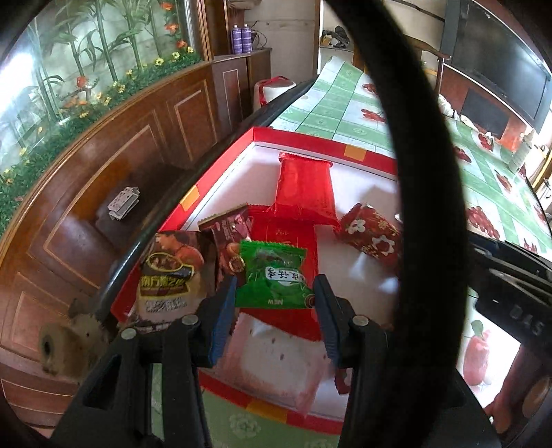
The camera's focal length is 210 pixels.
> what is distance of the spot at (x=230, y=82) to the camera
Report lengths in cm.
108.7cm
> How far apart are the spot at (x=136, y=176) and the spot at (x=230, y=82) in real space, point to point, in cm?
82.7cm
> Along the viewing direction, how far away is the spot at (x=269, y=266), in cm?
12.1cm
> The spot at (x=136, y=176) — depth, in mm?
767mm
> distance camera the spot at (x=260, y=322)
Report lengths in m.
0.125m
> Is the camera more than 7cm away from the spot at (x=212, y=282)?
Yep
